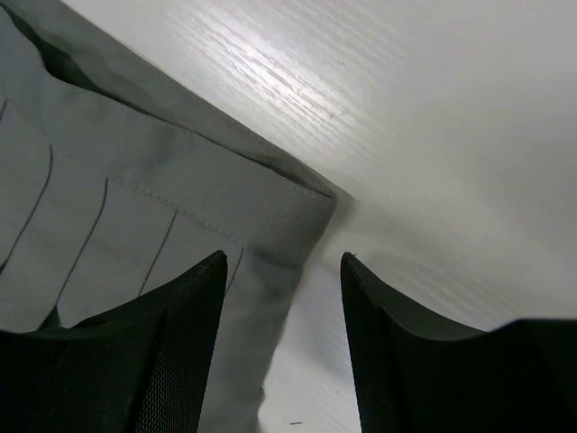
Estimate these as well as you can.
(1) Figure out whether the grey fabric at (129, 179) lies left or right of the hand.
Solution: left
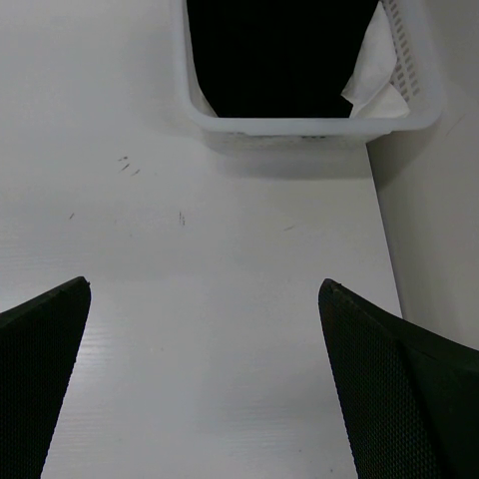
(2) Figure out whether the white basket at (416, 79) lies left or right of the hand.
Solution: right
